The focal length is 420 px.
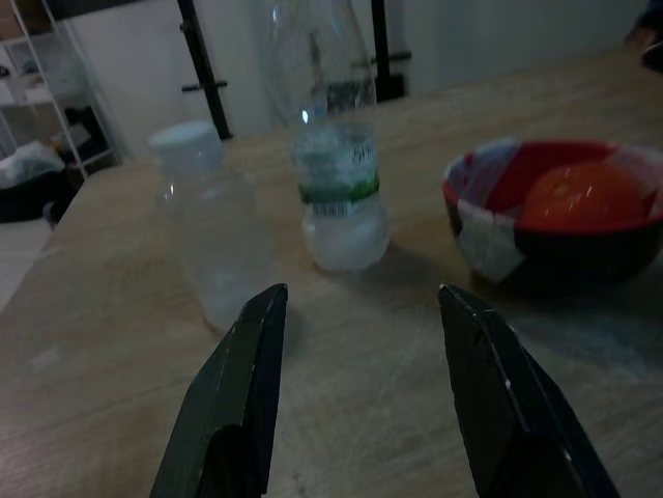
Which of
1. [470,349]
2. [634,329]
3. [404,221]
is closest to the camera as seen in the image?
[470,349]

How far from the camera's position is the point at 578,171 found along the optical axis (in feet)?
0.84

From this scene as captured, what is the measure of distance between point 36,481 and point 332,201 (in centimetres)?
21.9

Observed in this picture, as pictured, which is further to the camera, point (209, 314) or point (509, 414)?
point (209, 314)

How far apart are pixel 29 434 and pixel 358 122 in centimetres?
26.3

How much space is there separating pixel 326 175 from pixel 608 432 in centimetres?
19.7

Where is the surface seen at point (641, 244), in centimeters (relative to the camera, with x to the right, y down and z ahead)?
(15.3, -0.4, 20.2)

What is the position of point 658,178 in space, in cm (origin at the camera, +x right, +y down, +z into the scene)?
(18.5, -4.2, 23.1)

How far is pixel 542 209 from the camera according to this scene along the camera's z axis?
0.832ft

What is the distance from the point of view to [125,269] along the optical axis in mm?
363

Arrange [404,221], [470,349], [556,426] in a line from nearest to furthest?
[556,426] < [470,349] < [404,221]

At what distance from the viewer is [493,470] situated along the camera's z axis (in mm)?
73

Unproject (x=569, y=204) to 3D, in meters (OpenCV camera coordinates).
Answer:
(0.140, -0.029, 0.241)

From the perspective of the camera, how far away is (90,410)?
0.23 meters

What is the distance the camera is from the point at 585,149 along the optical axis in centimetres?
26.9

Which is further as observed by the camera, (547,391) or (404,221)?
(404,221)

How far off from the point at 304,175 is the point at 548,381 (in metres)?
0.22

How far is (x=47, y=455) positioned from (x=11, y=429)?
0.125 feet

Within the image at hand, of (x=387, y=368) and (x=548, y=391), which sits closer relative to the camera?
(x=548, y=391)

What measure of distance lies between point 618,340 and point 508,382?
19.5 cm

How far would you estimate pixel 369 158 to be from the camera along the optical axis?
26.9 centimetres

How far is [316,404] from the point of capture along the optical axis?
0.21 metres

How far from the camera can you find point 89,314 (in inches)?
12.31
